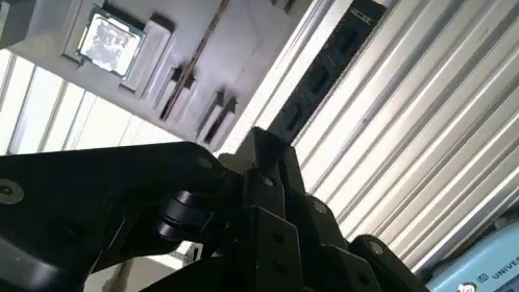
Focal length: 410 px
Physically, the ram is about 5.4 centimetres in length.
